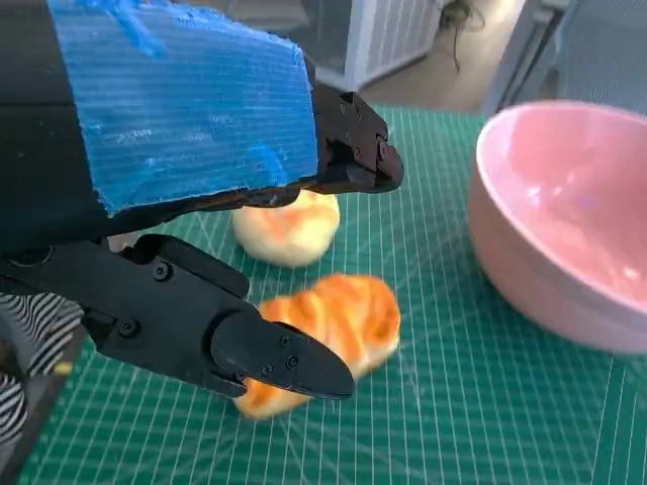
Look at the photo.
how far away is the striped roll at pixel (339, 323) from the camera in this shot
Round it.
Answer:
Around 9 inches
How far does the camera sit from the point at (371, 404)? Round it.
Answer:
Around 10 inches
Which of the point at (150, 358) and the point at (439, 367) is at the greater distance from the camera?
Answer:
The point at (439, 367)
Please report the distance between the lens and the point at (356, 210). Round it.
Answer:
Around 14 inches
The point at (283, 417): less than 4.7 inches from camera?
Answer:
No
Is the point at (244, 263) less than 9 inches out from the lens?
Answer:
No
